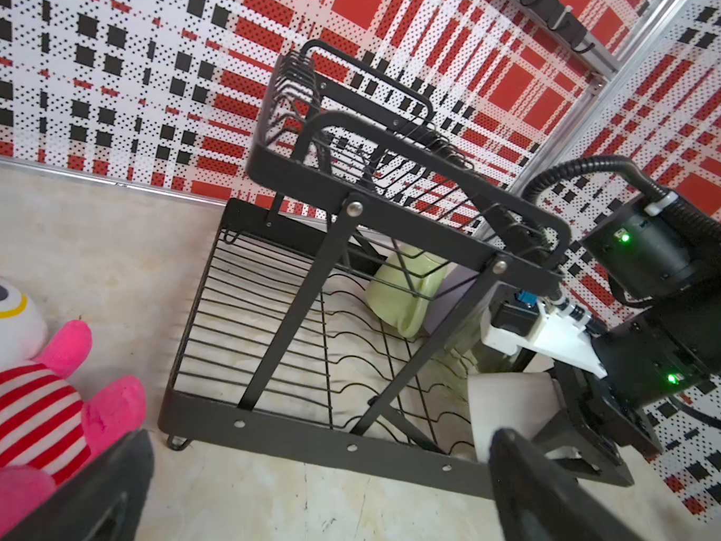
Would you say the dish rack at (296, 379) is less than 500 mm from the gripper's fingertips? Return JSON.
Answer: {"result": true}
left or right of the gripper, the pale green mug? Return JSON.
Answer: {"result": "right"}
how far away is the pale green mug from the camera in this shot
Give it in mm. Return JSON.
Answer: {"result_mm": 473}
